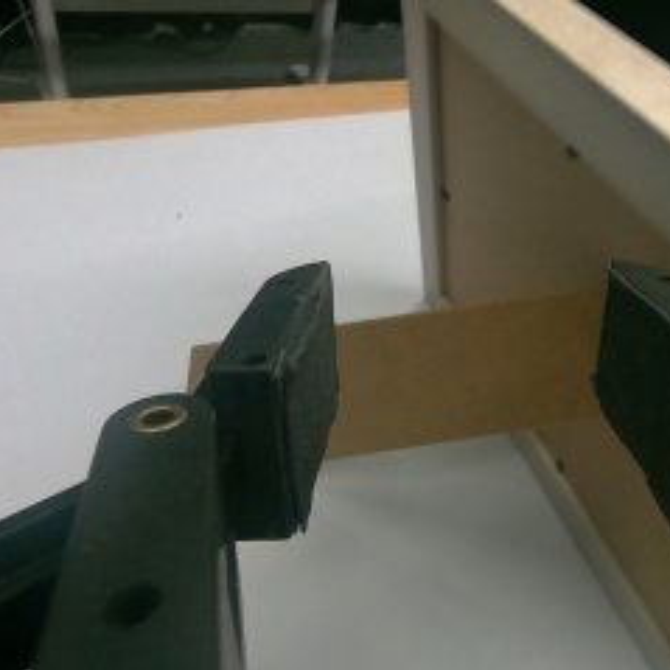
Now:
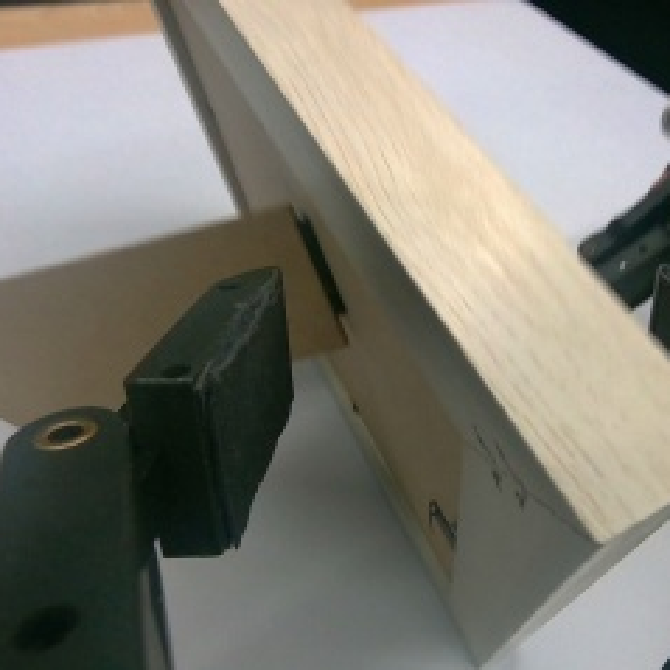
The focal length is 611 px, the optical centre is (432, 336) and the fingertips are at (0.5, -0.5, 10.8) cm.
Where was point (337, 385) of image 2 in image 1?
[541, 448]
